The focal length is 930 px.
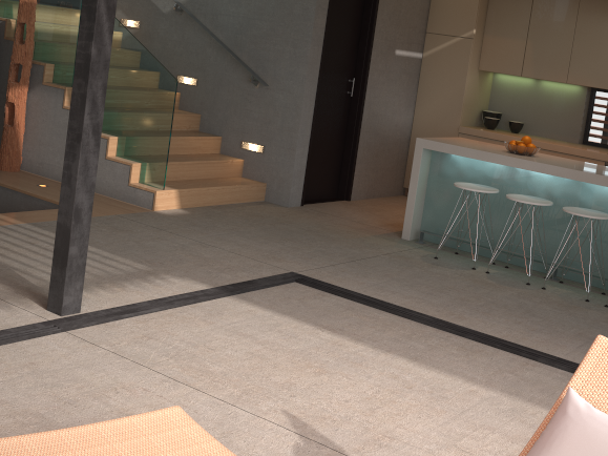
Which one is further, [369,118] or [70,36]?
[369,118]

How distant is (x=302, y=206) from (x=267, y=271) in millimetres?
2624

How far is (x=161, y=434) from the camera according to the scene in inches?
127

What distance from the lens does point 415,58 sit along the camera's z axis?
397 inches

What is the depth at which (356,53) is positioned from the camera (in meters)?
9.42

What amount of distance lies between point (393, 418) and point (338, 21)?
18.3 feet

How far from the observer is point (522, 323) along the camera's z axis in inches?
237

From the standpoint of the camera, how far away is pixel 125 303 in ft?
17.8

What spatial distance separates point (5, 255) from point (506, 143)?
13.2ft

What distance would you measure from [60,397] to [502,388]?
218 centimetres

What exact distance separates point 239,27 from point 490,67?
281 cm

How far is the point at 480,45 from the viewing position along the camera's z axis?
993 centimetres

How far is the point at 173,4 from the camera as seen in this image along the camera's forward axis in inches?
379

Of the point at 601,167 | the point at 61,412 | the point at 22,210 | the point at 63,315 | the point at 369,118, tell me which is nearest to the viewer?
the point at 61,412

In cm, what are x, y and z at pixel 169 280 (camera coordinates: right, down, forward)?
(-84, 32, 600)

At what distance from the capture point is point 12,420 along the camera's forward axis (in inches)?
152

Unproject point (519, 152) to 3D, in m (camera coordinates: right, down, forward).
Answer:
(1.81, -0.63, 7.67)

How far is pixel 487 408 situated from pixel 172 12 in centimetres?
637

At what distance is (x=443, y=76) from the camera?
10.0 meters

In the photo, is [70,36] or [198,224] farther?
[70,36]

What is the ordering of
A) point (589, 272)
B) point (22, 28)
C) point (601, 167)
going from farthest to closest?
point (22, 28)
point (601, 167)
point (589, 272)

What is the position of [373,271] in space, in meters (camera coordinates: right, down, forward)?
(0.51, 0.32, 6.86)

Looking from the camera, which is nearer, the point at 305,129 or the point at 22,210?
the point at 22,210
